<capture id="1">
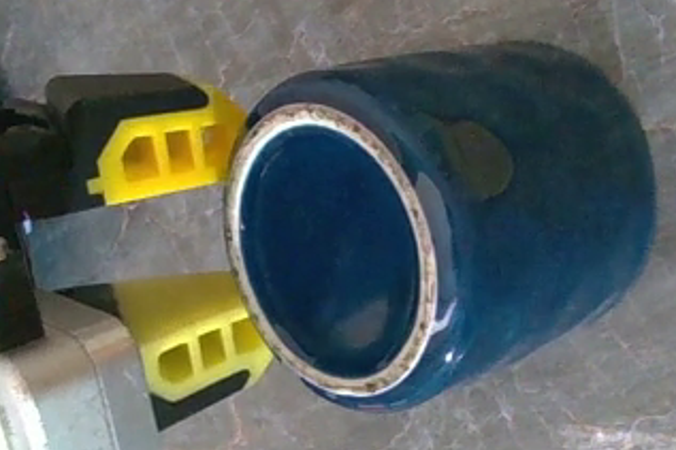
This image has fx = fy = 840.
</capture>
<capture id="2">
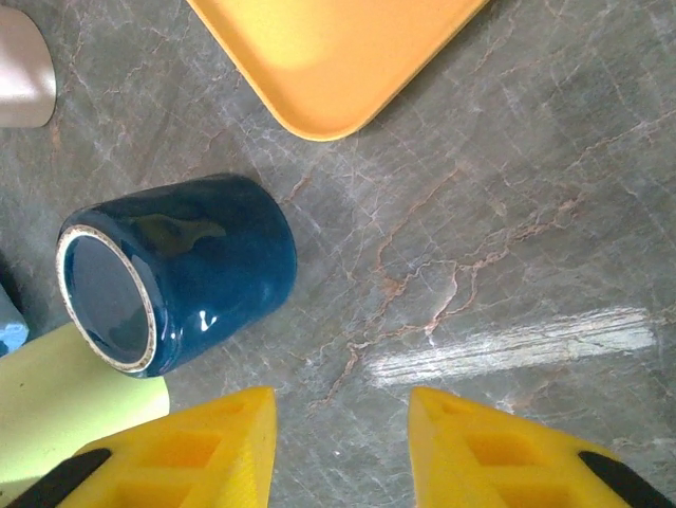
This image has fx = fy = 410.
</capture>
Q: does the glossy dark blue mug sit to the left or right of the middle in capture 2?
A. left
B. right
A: A
